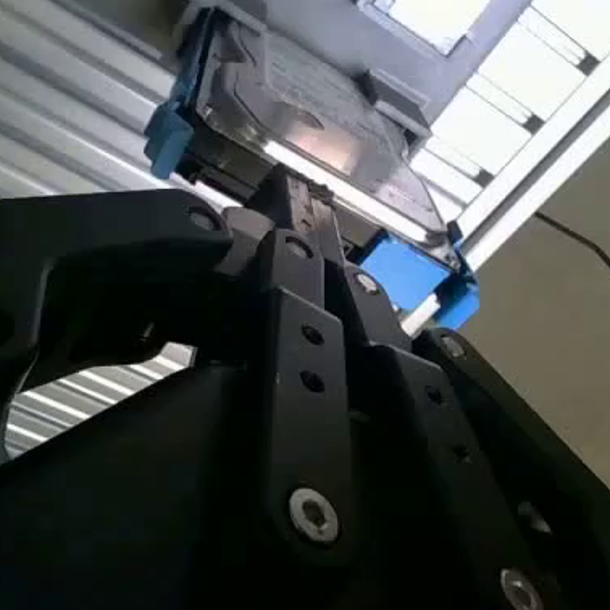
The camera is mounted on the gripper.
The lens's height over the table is 32.0 cm.
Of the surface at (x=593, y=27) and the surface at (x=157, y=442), the surface at (x=157, y=442) is higher.
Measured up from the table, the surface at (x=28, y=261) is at 25.2 cm.
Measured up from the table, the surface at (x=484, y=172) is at 0.0 cm.
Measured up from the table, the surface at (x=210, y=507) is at 27.8 cm.
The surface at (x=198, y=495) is 27.7 cm above the table.
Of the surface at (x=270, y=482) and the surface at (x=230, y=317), the surface at (x=270, y=482) is higher.
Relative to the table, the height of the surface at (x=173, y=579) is 28.7 cm.
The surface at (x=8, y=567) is 29.0 cm above the table.
